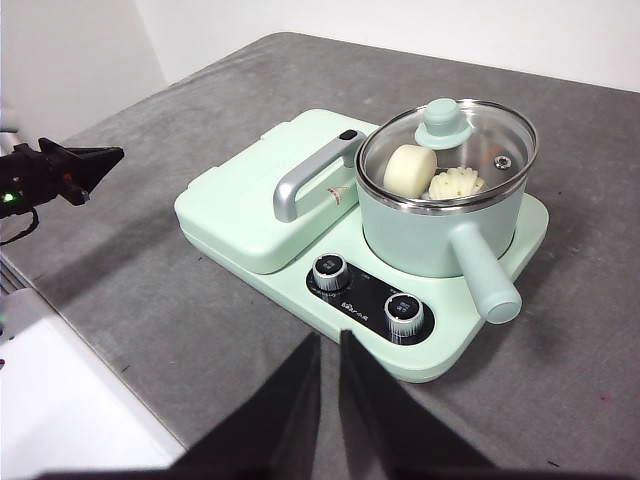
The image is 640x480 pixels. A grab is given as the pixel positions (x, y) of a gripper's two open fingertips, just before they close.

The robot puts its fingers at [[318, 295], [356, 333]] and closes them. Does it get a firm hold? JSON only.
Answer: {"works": false, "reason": "misses"}

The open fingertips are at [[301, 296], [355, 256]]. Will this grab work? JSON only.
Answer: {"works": false, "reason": "blocked"}

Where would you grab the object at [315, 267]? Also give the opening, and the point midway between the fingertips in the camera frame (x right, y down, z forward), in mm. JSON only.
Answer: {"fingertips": [[307, 265], [345, 296]], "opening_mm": 57, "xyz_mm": [-2, 40, 433]}

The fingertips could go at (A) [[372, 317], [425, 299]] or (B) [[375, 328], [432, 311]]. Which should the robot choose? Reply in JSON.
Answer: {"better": "B", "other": "blocked"}

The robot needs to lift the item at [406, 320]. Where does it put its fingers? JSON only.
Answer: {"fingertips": [[372, 318], [437, 318]]}

